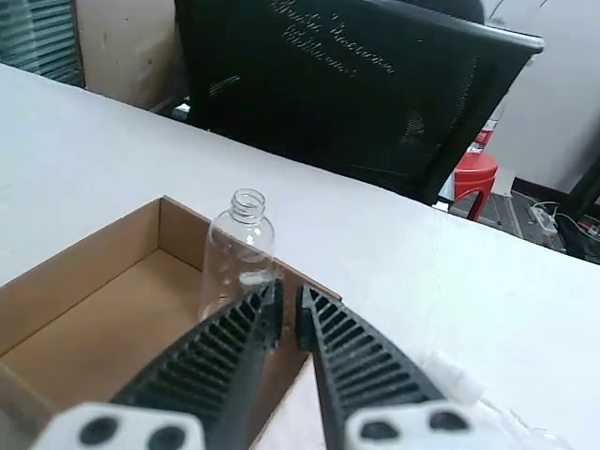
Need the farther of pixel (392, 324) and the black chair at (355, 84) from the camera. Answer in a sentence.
Of the two, pixel (392, 324) and the black chair at (355, 84), the farther is the black chair at (355, 84).
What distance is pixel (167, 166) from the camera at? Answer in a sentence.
Seen from the camera, pixel (167, 166) lies at a depth of 0.439 m.
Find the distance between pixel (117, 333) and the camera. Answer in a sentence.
In this image, the depth of pixel (117, 333) is roughly 0.292 m.
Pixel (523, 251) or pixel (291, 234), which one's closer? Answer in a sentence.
Of pixel (523, 251) and pixel (291, 234), the one nearer the lens is pixel (291, 234).
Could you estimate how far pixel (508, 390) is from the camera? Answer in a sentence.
Looking through the camera, pixel (508, 390) is about 0.330 m away.
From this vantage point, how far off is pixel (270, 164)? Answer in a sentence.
From where the picture was taken, pixel (270, 164) is about 0.495 m away.
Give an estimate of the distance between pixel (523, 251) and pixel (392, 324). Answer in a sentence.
Taking depth into account, pixel (523, 251) and pixel (392, 324) are 0.232 m apart.
